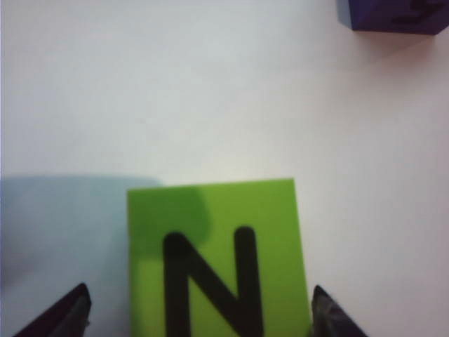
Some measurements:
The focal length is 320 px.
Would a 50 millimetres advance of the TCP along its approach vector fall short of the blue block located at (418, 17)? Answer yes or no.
yes

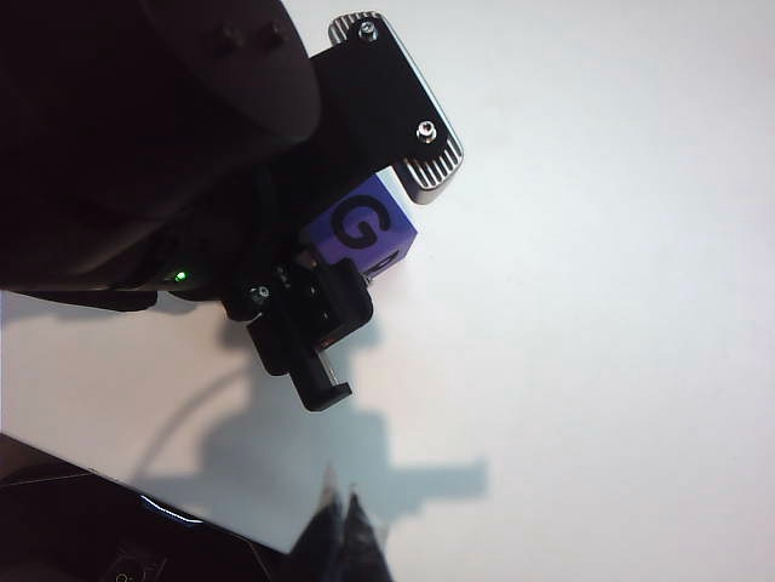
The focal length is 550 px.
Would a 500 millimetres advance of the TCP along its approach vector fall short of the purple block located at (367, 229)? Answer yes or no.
no

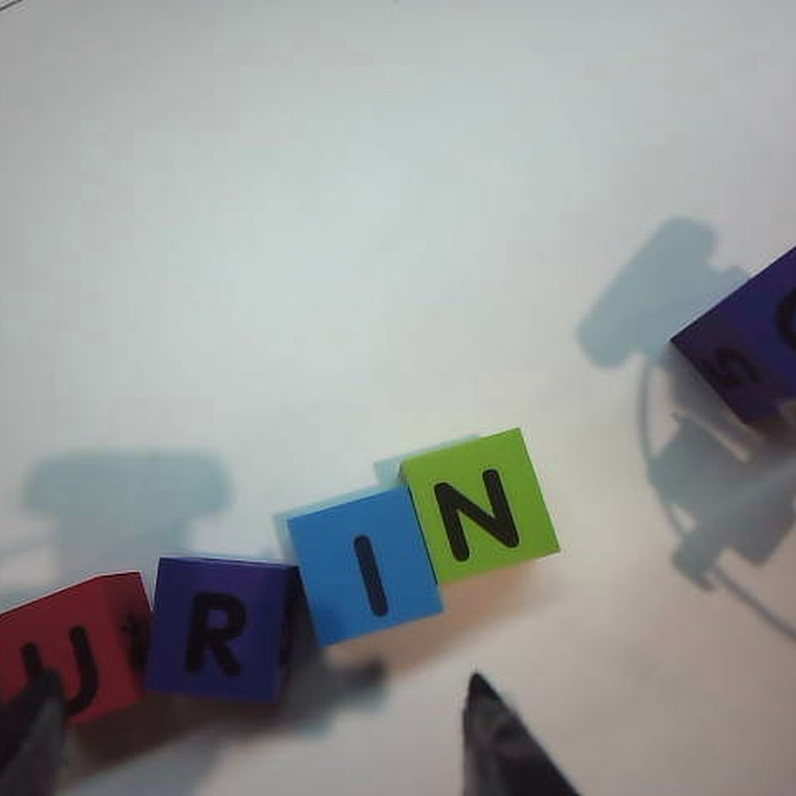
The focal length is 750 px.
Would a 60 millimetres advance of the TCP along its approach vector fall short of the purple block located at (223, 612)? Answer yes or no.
yes

